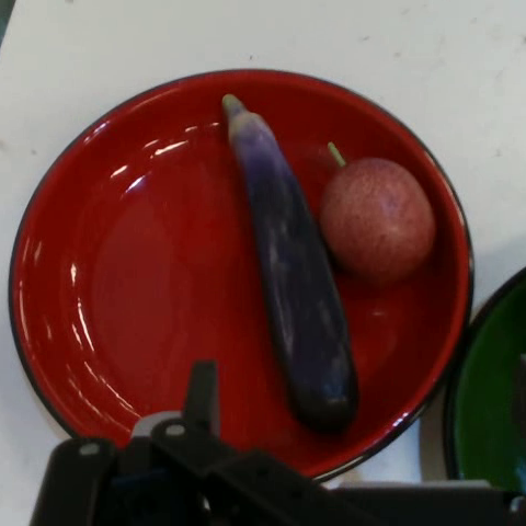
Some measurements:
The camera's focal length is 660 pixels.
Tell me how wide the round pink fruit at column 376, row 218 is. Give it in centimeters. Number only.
5.5
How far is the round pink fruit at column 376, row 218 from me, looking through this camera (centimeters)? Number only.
32.3
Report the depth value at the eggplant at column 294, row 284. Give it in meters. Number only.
0.334
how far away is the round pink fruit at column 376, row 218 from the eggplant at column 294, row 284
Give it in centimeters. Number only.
5.2
